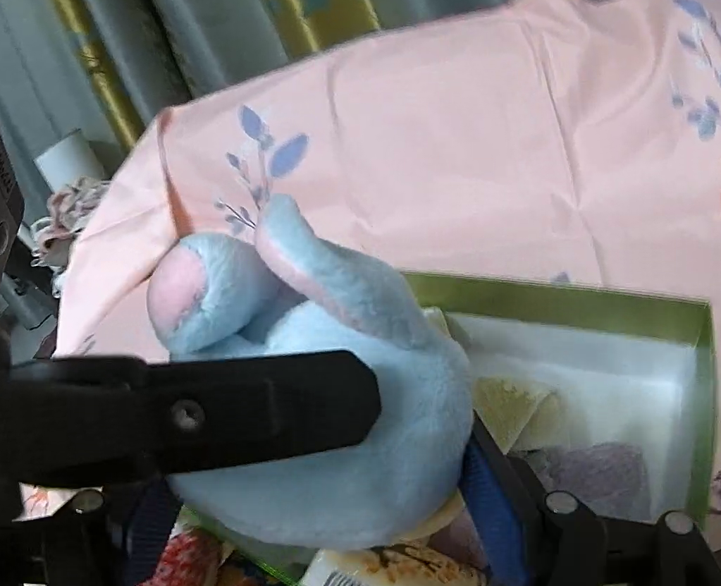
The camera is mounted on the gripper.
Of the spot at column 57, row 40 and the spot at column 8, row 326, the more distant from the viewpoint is the spot at column 8, row 326.
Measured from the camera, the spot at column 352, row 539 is 3.1 in away.
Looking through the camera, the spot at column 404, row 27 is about 29.9 in away.
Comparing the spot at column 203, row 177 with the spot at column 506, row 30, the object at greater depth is the spot at column 203, row 177.
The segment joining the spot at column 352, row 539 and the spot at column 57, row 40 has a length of 55.3 in.
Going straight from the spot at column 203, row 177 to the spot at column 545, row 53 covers 18.1 in.
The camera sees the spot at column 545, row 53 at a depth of 14.7 in.
